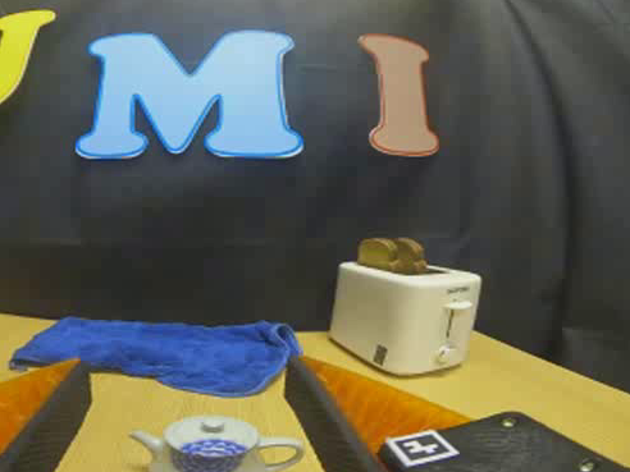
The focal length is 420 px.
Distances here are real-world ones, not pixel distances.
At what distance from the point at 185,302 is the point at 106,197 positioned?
0.240 meters

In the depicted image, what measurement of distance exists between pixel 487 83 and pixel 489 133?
114 millimetres

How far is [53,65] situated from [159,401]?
0.653m

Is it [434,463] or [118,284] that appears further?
[118,284]

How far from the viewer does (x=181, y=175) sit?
2.112 feet

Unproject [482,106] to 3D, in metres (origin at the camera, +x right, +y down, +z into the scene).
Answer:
(0.353, -0.276, 0.760)

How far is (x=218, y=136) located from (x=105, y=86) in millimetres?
220

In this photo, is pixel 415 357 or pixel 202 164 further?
pixel 202 164

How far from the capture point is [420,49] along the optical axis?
2.465 feet

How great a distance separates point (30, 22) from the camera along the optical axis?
569 mm

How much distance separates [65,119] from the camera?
0.596 metres

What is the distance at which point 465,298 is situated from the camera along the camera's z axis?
1.647ft

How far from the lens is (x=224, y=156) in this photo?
65.7cm

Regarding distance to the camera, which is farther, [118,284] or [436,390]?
[118,284]

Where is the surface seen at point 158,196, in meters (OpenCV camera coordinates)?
(-0.247, -0.075, 0.639)

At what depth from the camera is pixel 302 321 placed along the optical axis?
725 millimetres

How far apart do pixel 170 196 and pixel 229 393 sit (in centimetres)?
36.6

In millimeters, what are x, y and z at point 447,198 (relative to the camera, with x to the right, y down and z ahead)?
(256, -77, 769)

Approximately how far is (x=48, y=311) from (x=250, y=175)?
0.449 m

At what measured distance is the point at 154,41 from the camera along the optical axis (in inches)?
24.74

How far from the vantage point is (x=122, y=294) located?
64.7 cm

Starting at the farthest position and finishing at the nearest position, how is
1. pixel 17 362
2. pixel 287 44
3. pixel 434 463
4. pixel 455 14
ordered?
pixel 455 14 > pixel 287 44 > pixel 17 362 > pixel 434 463

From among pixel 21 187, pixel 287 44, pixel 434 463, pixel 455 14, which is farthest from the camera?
pixel 455 14
